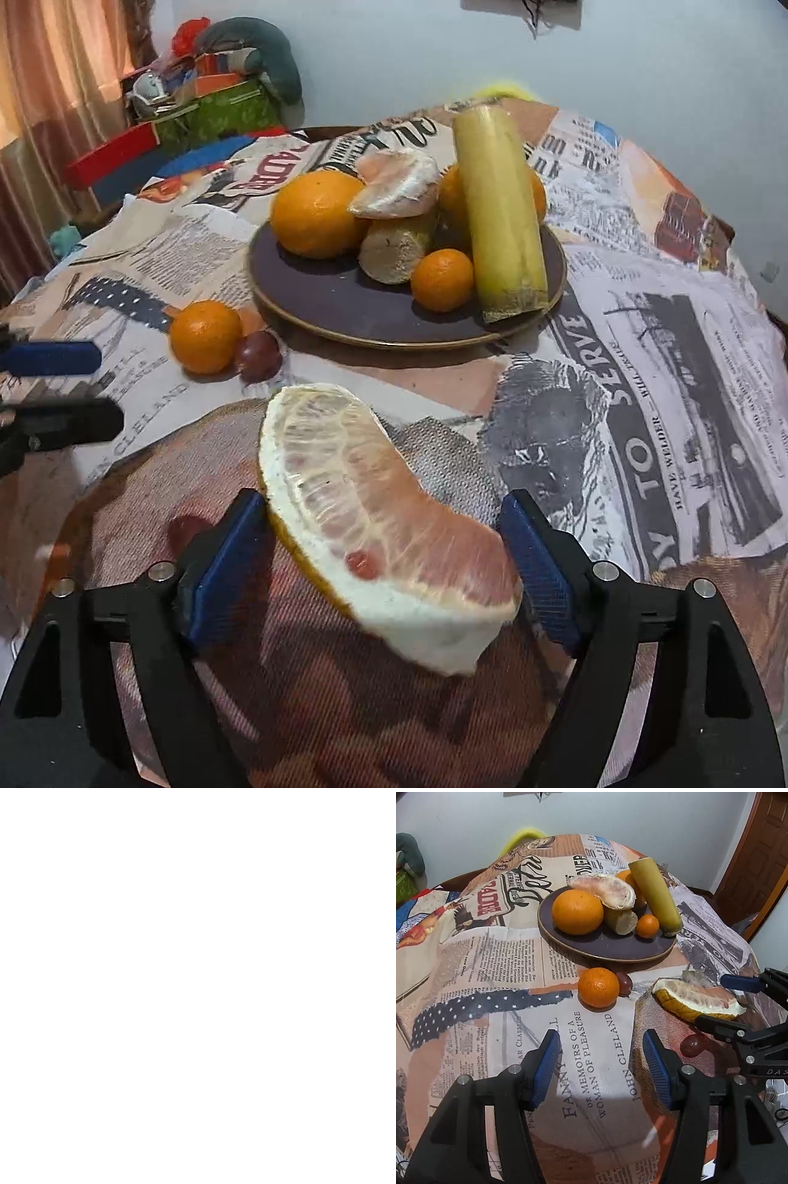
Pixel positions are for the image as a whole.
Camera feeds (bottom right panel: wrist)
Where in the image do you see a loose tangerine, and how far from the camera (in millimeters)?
(598,987), 154 millimeters

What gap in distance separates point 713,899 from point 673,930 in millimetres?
2346

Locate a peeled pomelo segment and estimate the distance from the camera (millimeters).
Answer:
[604, 890], 210 millimeters

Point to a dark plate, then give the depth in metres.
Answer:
[602,949], 0.214 metres

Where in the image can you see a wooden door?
(761,858)

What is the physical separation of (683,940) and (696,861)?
6.610 feet

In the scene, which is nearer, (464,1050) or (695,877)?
(464,1050)

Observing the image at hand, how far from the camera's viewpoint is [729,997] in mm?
173

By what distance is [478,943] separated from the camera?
18.4cm

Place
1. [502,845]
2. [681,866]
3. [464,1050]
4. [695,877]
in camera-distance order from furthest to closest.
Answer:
[695,877] > [681,866] > [502,845] > [464,1050]

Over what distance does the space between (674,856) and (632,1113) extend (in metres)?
2.03

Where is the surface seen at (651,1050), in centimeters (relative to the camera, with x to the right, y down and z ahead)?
(3.2, 3.4, 9.3)

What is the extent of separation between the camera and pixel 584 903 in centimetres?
19.4

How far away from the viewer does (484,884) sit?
0.39 meters

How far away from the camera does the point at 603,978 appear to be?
158 millimetres

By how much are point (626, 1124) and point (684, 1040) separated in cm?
8.8

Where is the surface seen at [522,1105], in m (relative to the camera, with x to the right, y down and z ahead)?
(-0.030, 0.049, 0.063)

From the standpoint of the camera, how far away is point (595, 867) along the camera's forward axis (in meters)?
0.41

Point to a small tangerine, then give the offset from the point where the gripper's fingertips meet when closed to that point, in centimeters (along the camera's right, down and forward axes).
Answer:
(648,927), offset (6.4, -11.1, 8.9)

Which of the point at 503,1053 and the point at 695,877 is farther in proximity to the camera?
the point at 695,877

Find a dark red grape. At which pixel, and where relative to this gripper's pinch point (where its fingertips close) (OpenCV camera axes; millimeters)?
[624,982], offset (23, -39, 45)

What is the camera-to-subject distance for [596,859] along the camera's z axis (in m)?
0.44

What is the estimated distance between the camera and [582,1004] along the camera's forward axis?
0.17 meters
